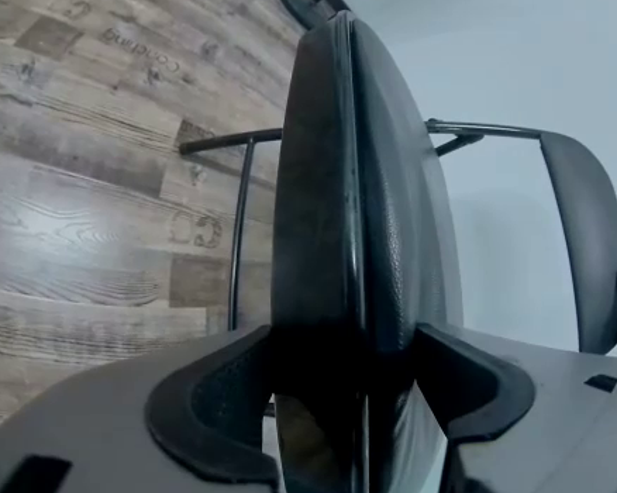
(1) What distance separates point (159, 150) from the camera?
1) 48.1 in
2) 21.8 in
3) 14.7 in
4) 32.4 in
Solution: 3
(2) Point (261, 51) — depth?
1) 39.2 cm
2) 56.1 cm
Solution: 2
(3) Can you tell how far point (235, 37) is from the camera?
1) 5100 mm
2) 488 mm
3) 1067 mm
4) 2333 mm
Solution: 2
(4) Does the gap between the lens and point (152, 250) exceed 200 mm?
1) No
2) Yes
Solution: 2
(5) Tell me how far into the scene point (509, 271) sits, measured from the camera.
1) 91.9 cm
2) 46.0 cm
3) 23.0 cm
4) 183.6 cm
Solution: 2
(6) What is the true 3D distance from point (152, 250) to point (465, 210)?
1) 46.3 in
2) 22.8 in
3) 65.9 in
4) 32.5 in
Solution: 4
